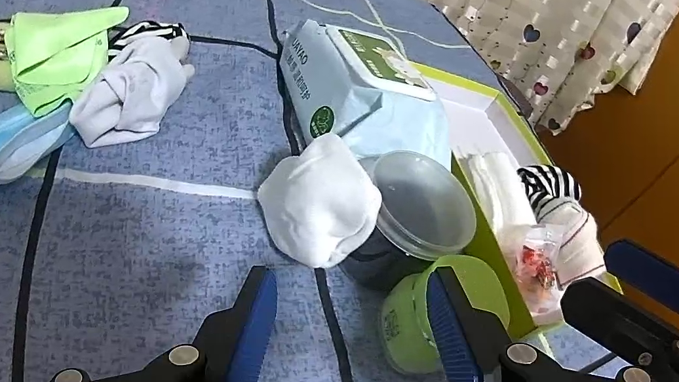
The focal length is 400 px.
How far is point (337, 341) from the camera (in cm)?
20.6
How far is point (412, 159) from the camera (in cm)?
24.1
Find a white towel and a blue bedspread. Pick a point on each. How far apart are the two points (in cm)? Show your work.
White towel: at (319, 200), depth ≈ 19.3 cm
Blue bedspread: at (94, 280), depth ≈ 16.6 cm
Gap in the image plane ≈ 11.9 cm
Depth gap = 19.3 − 16.6 = 2.7 cm
Distance = √(gap in the image plane² + depth gap²) = √(11.9² + 2.7²) = 12.2 cm
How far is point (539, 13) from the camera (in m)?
0.885
